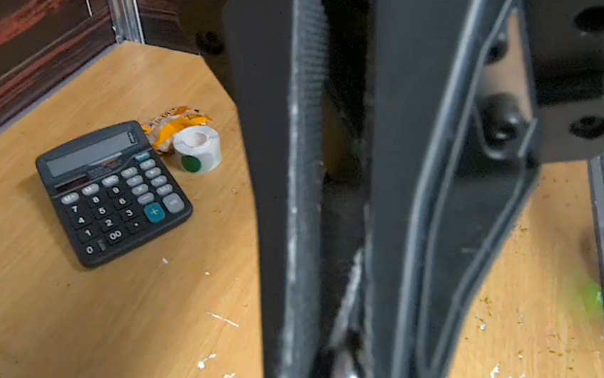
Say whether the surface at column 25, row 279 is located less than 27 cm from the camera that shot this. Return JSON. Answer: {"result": false}
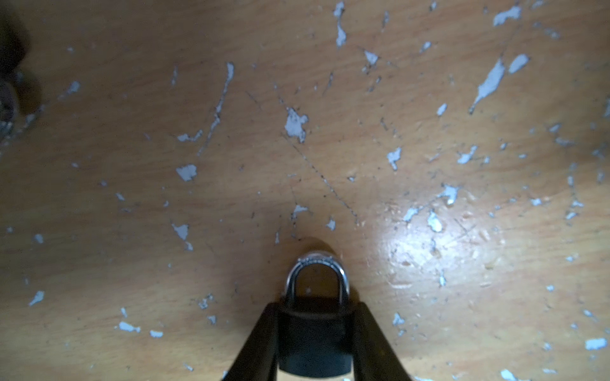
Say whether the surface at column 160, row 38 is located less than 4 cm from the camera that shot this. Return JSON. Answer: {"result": false}
